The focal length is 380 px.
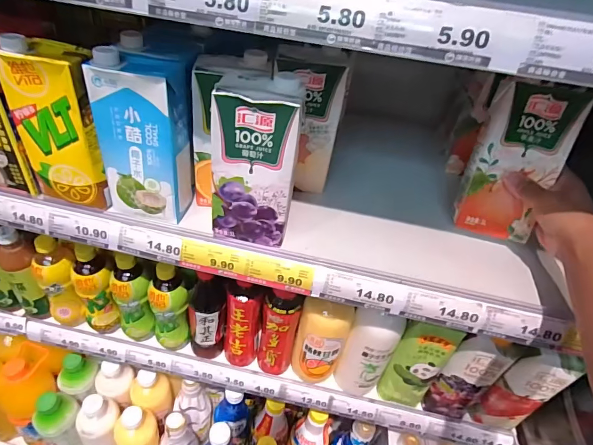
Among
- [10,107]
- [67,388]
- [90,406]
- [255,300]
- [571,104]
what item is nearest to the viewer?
[10,107]

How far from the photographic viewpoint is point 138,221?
0.49 meters

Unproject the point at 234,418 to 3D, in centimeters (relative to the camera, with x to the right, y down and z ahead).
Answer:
(-13.4, 41.7, 79.8)

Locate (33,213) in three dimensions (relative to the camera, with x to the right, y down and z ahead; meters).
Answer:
(-0.358, -0.012, 0.492)

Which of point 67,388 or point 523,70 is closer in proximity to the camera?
point 523,70

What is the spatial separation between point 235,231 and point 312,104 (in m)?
0.20

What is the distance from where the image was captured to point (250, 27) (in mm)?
301

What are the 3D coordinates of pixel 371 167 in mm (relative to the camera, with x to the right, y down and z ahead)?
(132, -99, 684)

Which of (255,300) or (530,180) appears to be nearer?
(530,180)

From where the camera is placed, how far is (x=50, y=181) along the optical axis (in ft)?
1.52

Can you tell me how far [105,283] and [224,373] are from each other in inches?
10.57

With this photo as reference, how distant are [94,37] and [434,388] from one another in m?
0.81

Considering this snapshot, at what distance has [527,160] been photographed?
1.643ft

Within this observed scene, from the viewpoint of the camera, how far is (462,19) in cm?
28.5

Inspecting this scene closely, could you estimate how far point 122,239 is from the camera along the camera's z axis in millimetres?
492

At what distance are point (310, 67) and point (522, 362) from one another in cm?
51.2

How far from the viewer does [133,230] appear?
0.49 meters

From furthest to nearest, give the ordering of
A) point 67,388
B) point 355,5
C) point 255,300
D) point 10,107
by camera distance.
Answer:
point 67,388 → point 255,300 → point 10,107 → point 355,5

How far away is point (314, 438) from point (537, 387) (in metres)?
0.45

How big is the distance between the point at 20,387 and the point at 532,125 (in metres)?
1.07

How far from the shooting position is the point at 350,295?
482 mm

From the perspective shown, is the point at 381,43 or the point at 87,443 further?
the point at 87,443

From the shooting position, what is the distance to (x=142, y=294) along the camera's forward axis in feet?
2.04
